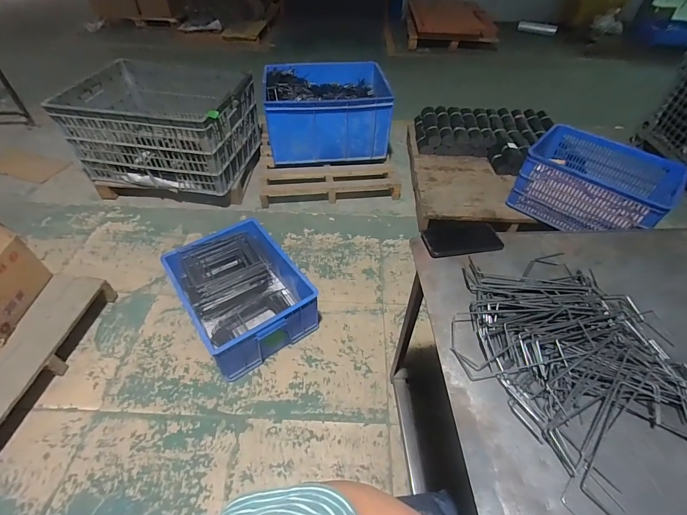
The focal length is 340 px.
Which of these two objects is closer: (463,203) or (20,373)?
(20,373)

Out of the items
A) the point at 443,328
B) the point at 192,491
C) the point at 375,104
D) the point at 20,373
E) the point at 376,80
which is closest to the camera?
the point at 443,328

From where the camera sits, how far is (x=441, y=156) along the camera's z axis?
2064 mm

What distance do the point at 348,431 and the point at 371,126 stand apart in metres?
1.475

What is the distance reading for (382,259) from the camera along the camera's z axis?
1669mm

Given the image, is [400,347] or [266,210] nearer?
[400,347]

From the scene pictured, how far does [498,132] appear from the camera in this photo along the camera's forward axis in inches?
79.35

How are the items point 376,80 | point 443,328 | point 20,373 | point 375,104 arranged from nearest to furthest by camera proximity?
point 443,328, point 20,373, point 375,104, point 376,80

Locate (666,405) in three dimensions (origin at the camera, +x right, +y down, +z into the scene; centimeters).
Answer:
(46.2, 21.2, 49.1)

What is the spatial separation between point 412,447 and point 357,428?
18.8cm

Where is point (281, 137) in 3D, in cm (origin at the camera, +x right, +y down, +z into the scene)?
(-33.9, -65.9, 188.9)

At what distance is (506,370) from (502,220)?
129.5 cm

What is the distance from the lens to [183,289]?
1.262m

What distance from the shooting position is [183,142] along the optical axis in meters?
1.645

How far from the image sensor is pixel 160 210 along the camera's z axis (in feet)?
6.093

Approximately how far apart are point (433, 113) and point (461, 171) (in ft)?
1.639

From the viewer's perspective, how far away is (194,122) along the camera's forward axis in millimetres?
1542

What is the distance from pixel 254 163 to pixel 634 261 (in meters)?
1.863

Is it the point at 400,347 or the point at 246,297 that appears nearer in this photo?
the point at 400,347

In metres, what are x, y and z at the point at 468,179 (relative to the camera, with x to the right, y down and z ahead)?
(0.690, -0.432, 1.889)

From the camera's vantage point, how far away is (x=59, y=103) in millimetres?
1593

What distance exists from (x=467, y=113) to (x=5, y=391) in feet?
8.210

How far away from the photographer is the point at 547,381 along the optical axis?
1.697ft
